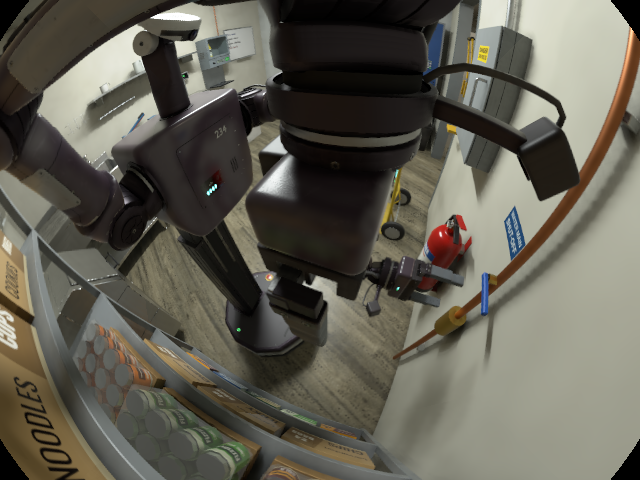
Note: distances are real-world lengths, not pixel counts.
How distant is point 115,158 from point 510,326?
3.035ft

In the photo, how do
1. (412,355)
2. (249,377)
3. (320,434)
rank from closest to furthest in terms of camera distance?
(320,434) → (412,355) → (249,377)

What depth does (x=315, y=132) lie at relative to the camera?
0.070 meters

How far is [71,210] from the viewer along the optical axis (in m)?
0.171

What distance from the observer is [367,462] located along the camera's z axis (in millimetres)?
444

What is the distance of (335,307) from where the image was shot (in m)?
1.495

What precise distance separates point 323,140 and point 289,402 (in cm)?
145.5

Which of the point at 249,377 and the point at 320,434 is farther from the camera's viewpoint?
the point at 249,377

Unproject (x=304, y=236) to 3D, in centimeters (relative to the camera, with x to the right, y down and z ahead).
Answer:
(-0.5, -0.1, 7.3)

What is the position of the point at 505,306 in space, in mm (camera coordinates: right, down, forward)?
(452, 162, 407)

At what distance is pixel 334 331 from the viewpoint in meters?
1.390

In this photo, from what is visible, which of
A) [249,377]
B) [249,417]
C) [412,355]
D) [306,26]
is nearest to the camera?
[306,26]

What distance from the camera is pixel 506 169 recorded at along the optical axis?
0.543m

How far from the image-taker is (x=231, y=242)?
0.882 m

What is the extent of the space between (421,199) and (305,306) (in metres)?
2.337

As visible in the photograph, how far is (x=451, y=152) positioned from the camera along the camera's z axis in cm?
144.8

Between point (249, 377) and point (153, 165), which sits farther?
point (249, 377)

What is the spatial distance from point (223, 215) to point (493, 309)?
0.736 m

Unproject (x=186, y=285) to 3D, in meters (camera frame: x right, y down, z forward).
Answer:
(-1.095, 0.373, 1.617)

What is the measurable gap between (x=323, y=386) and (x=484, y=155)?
1.435 m

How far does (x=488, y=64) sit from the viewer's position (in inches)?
17.82

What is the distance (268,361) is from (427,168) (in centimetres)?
262.7
